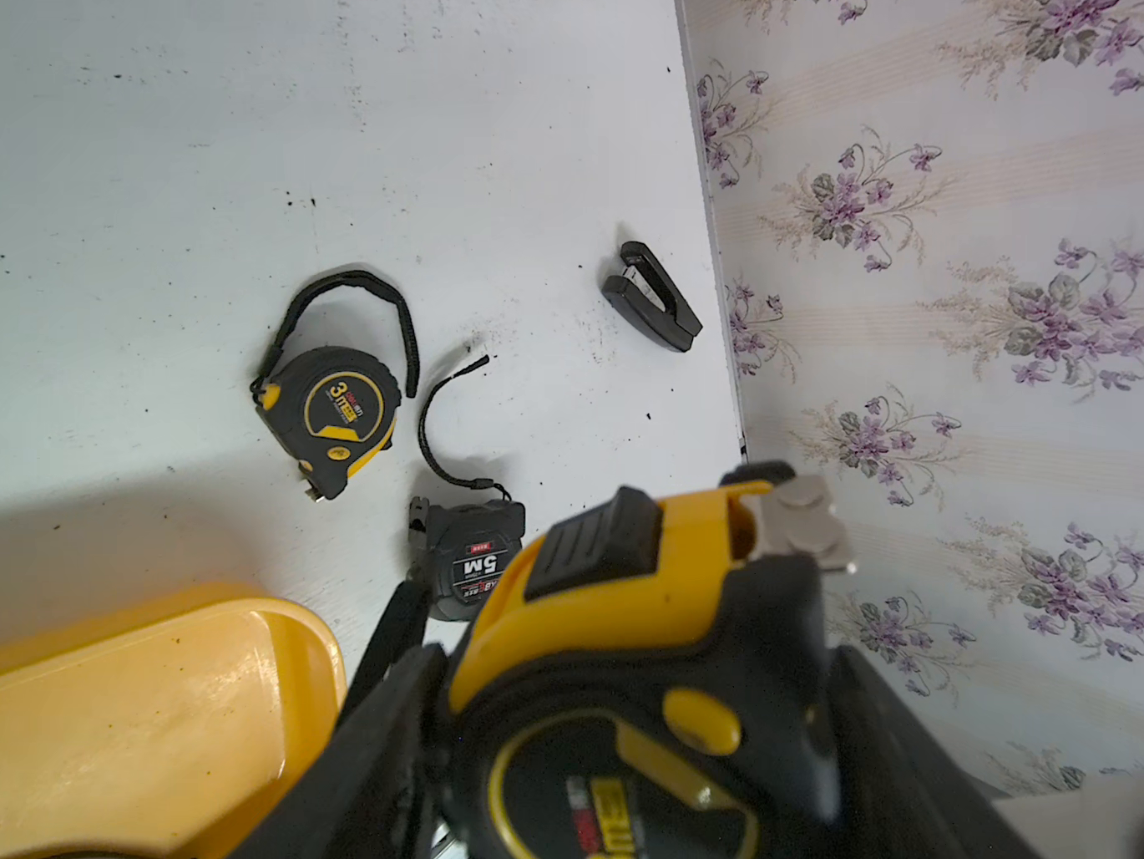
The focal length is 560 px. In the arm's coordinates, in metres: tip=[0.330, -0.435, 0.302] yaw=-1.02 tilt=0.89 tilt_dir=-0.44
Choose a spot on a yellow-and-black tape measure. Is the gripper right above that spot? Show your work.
Yellow-and-black tape measure: pixel (629, 607)
Spot straight below the gripper: (643, 673)
Gap right in the image ≈ -0.015 m
Gap up in the image ≈ 0.019 m
Image right, in the arm's axes = (cos(yaw), sin(yaw)) = (cos(-1.02), sin(-1.02)) = (0.523, -0.852)
Image up, in the arm's axes = (-sin(yaw), cos(yaw)) = (0.852, 0.523)
Move = gap right * image right + gap up * image up = -0.015 * (0.523, -0.852) + 0.019 * (0.852, 0.523) = (0.008, 0.023) m
New position = tip + move = (0.330, -0.435) + (0.008, 0.023) = (0.338, -0.412) m
Distance to move = sqrt(0.008^2 + 0.023^2) = 0.024 m
Lined up (within 0.02 m)? 0.024 >= 0.02, so no
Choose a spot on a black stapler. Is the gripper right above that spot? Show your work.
Black stapler: pixel (652, 297)
Spot straight below the gripper: (643, 673)
Gap right in the image ≈ 0.293 m
Gap up in the image ≈ 0.087 m
Image right, in the arm's axes = (cos(yaw), sin(yaw)) = (cos(-1.02), sin(-1.02)) = (0.523, -0.852)
Image up, in the arm's axes = (-sin(yaw), cos(yaw)) = (0.852, 0.523)
Move = gap right * image right + gap up * image up = 0.293 * (0.523, -0.852) + 0.087 * (0.852, 0.523) = (0.227, -0.204) m
New position = tip + move = (0.330, -0.435) + (0.227, -0.204) = (0.557, -0.639) m
Distance to move = sqrt(0.227^2 + (-0.204)^2) = 0.305 m
Lined up (within 0.02 m)? 0.305 >= 0.02, so no
